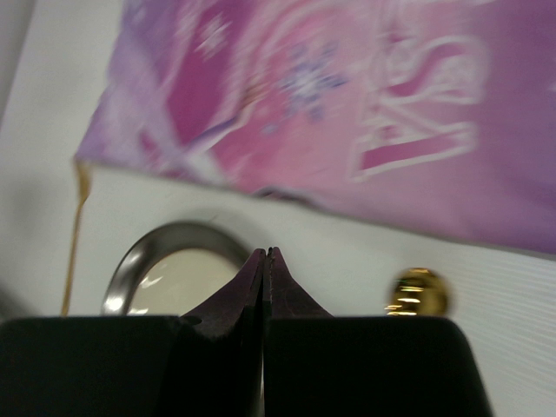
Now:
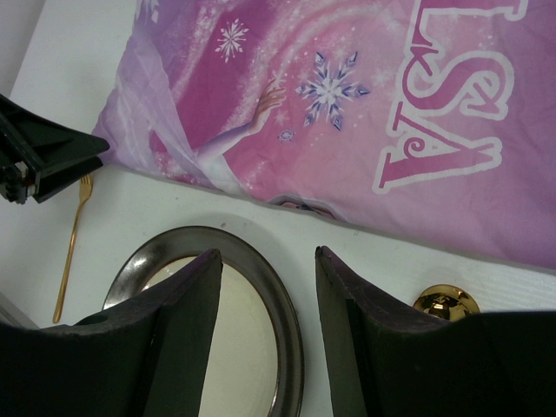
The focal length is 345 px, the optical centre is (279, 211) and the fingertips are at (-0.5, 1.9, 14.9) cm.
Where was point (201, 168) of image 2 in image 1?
[191, 163]
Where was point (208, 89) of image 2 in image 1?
[193, 87]
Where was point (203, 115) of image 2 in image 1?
[190, 112]
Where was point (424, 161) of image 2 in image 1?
[398, 148]
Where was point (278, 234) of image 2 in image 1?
[265, 225]
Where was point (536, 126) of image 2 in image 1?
[508, 109]
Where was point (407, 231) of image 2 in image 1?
[384, 217]
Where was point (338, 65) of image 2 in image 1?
[316, 56]
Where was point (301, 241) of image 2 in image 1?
[286, 231]
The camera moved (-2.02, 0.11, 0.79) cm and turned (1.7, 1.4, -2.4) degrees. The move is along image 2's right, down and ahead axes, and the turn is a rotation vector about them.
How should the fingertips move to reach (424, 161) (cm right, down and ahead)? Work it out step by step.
Match in image 1: (398, 148)
Lens distortion: small
Without the rotation = (398, 148) rotated by (-1.7, -1.4, 2.4) degrees = (390, 164)
Disparity in x = 390 - 424 = -34 px
Pixels from centre = 390 - 279 = 111 px
Depth = (focal length * move right - pixels from centre * move ahead) / disparity = (345 * (-2.02) - 111 * 0.79) / (-34) = (-696.9 - 87.69) / (-34) = -784.59 / (-34) = 23.1 cm
Right of the camera = (x - centre x) * depth / focal length = (424 - 279) * 23.1 / 345 = 9.7 cm
Down from the camera = (y - centre y) * depth / focal length = (161 - 211) * 23.1 / 345 = -3.3 cm
Offset = (right, down, depth) - fingertips = (9.7, -3.3, 23.1) - (-0.5, 1.9, 14.9) = (10.2, -5.2, 8.2) cm
Between the fingers? no
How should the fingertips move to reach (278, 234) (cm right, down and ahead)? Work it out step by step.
Match in image 1: (265, 225)
Lens distortion: small
Without the rotation = (265, 225) rotated by (-1.7, -1.4, 2.4) degrees = (256, 235)
Disparity in x = 256 - 278 = -22 px
Pixels from centre = 256 - 279 = -23 px
Depth = (focal length * move right - pixels from centre * move ahead) / disparity = (345 * (-2.02) - (-23) * 0.79) / (-22) = (-696.9 - (-18.17)) / (-22) = -678.73 / (-22) = 30.9 cm
Right of the camera = (x - centre x) * depth / focal length = (278 - 279) * 30.9 / 345 = -0.1 cm
Down from the camera = (y - centre y) * depth / focal length = (234 - 211) * 30.9 / 345 = 2.1 cm
Offset = (right, down, depth) - fingertips = (-0.1, 2.1, 30.9) - (-0.5, 1.9, 14.9) = (0.4, 0.2, 16.0) cm
Between the fingers? no
